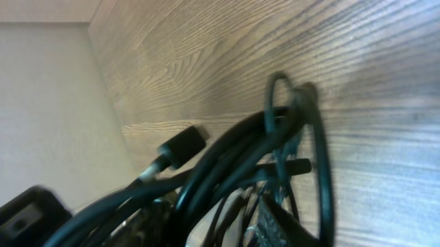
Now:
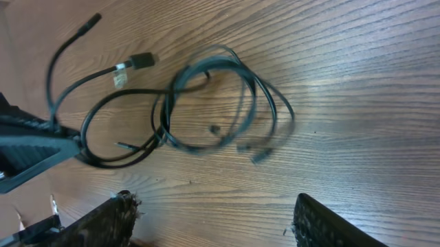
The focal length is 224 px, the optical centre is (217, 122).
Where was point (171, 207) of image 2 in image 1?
hidden
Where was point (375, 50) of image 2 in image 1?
out of view
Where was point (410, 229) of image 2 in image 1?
out of view
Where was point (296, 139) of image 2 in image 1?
out of view
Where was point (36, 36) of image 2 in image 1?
[114, 50]
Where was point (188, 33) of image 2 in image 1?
[282, 24]
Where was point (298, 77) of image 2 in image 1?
out of view
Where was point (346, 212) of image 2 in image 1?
out of view
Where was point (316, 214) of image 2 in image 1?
on the gripper
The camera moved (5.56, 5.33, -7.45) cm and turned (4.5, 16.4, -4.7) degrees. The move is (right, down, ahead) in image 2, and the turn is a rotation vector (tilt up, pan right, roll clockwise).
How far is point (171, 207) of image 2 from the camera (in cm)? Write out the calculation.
Same point in image 1: hidden, so can't triangulate
Depth by eye ≈ 48.1 cm
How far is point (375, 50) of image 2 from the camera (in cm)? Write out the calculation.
Same point in image 1: out of view, so can't triangulate
Depth by eye ≈ 24.1 cm
